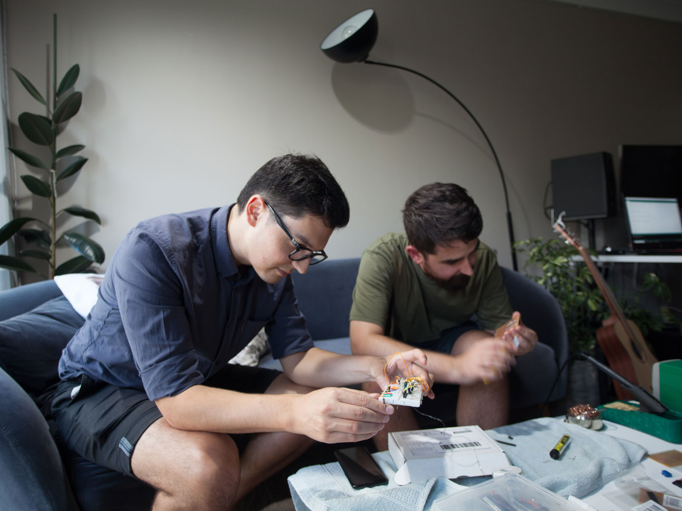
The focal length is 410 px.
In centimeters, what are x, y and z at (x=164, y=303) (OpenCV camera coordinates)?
(-41, 11, 93)

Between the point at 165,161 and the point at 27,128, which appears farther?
the point at 165,161

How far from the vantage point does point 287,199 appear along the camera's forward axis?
1001 mm

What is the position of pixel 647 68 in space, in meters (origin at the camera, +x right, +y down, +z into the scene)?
(2.71, -1.66, 3.72)

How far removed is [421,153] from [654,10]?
2.76 meters

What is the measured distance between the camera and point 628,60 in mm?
3642

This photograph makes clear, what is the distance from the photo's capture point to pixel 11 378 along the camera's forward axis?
1.01 metres

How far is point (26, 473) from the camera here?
85 centimetres

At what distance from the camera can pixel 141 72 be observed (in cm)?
223

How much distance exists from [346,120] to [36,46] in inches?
68.2

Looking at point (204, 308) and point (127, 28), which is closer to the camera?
point (204, 308)

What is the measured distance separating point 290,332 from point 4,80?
2021mm

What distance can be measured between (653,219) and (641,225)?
0.41 ft

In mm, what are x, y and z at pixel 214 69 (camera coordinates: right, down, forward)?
(-739, -1086, 2374)

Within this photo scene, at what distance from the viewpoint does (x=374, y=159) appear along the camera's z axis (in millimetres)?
2755

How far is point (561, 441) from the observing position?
105cm

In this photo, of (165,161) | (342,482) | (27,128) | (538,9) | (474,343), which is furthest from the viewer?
(538,9)

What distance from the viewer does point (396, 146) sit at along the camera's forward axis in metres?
2.82

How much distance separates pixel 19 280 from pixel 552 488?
2.45 meters

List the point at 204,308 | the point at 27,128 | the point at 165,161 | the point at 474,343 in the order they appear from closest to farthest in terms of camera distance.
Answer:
the point at 204,308
the point at 474,343
the point at 27,128
the point at 165,161

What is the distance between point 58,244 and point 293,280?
126 centimetres

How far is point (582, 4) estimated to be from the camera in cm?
343
